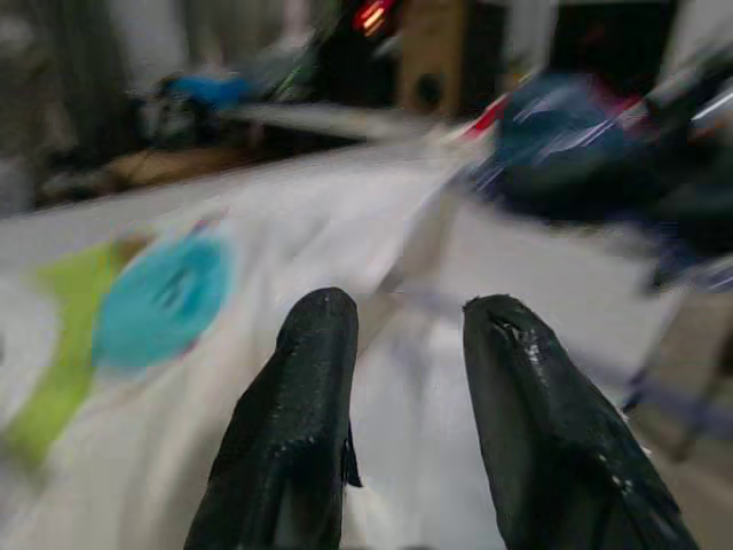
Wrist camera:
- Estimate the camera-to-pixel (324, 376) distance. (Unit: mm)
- 69 mm
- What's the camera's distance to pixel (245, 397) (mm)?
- 69 mm
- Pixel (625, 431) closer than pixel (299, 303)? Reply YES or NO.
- YES
